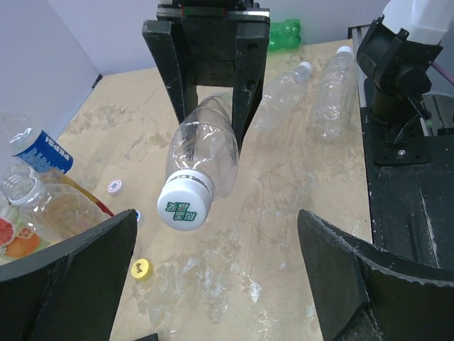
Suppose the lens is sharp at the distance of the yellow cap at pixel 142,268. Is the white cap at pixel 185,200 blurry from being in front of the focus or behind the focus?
in front of the focus

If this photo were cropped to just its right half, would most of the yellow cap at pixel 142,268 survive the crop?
no

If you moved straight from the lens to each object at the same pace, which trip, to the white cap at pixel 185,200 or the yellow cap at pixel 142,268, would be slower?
the yellow cap

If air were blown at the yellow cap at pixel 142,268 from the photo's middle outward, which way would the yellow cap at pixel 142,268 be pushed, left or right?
left

